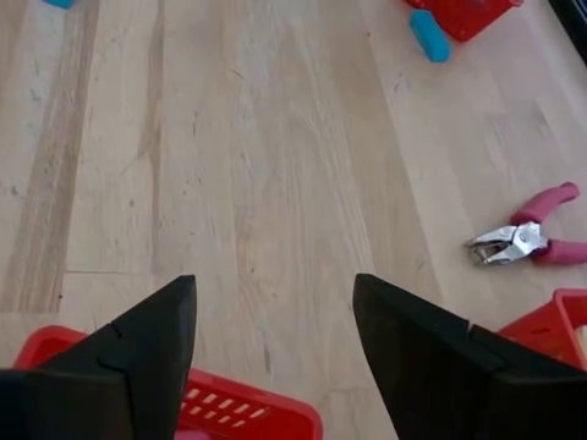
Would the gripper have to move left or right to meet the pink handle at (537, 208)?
Right.

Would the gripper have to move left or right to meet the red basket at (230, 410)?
Left.

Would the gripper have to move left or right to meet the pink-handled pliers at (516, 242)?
Right.

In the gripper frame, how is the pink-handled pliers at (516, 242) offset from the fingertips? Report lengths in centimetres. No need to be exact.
Right by 19 centimetres, then down by 6 centimetres, then forward by 16 centimetres.

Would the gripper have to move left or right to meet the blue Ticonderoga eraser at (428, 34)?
Right.

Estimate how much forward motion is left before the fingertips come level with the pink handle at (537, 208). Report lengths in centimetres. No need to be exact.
19 centimetres.

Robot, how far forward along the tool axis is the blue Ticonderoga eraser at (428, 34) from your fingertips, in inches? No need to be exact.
13 inches.

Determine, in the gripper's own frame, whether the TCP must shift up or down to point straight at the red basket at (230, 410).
Down.

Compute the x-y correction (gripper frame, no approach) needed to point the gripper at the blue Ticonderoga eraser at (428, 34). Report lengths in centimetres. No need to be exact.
Right by 17 centimetres, then up by 9 centimetres.

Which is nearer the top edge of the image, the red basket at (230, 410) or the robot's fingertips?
The robot's fingertips.

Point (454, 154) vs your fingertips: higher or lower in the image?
Higher.

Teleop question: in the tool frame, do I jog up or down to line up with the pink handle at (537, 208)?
Down.

